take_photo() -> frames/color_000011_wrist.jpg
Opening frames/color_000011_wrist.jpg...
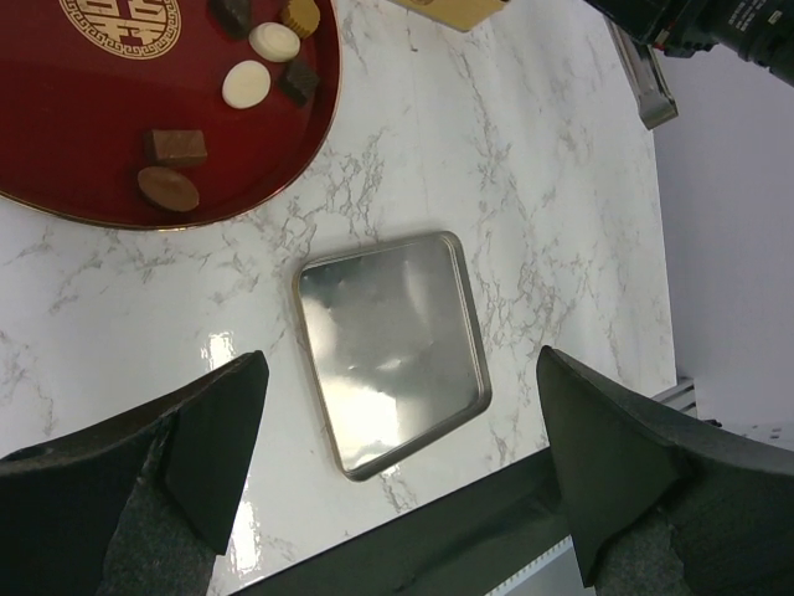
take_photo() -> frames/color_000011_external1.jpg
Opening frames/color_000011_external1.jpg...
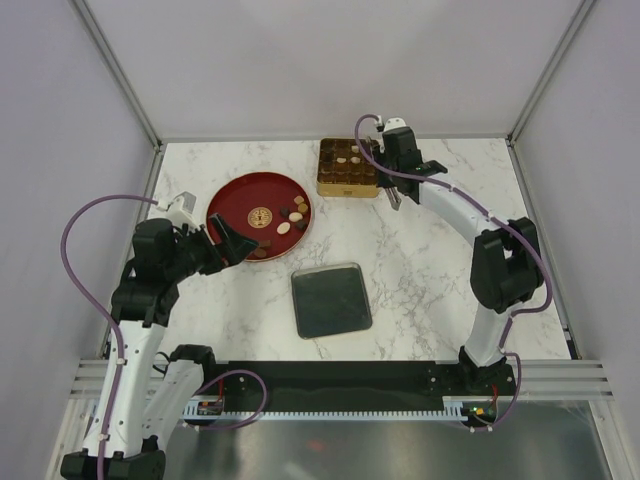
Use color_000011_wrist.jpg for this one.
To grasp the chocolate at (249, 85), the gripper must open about three centimetres.
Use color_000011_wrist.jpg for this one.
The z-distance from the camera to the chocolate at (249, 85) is thirty-four centimetres.
